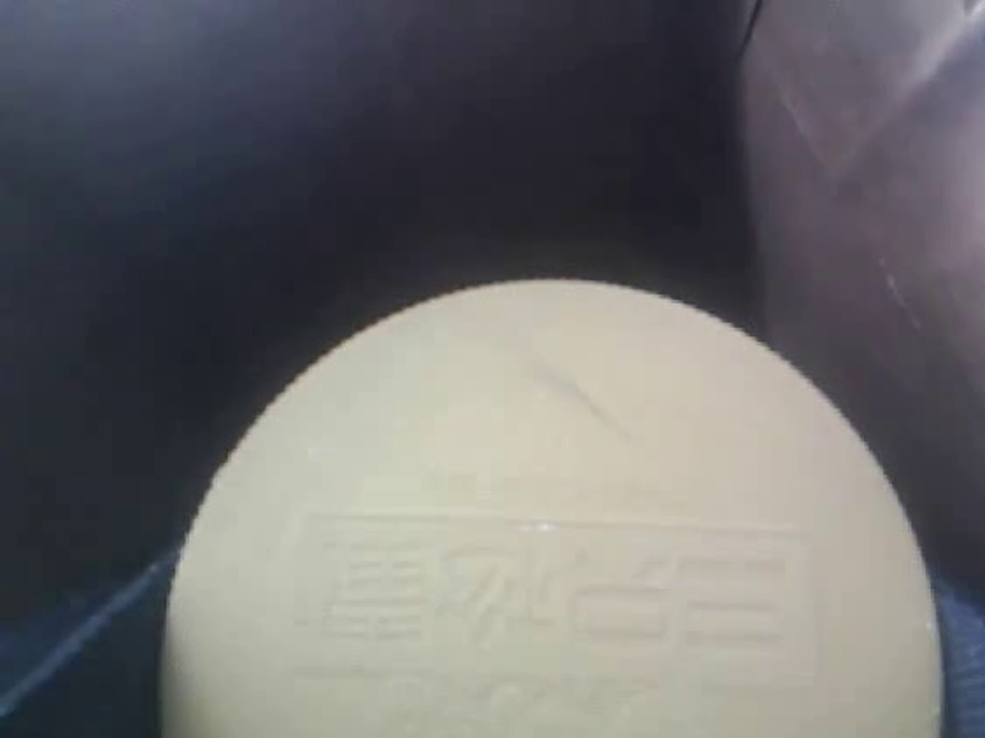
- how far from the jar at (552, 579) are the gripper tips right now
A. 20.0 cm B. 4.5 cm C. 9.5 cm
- B
